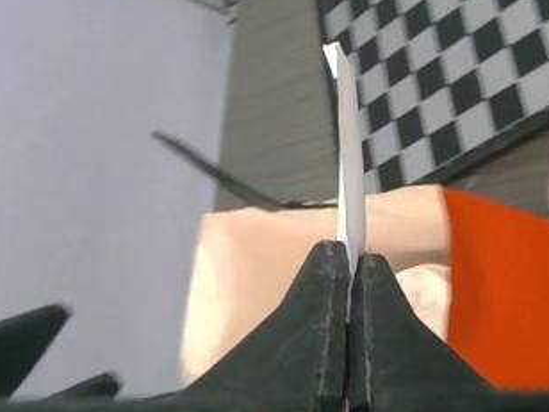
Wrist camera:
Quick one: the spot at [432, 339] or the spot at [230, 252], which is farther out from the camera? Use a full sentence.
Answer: For the spot at [230, 252] versus the spot at [432, 339], the deeper object is the spot at [230, 252].
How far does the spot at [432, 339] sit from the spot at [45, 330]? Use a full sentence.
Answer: A straight line from the spot at [45, 330] to the spot at [432, 339] would be 46.3 cm long.
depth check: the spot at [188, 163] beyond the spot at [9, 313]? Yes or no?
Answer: yes
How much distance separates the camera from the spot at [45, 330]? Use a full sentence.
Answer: The distance between the lens and the spot at [45, 330] is 52.0 cm.
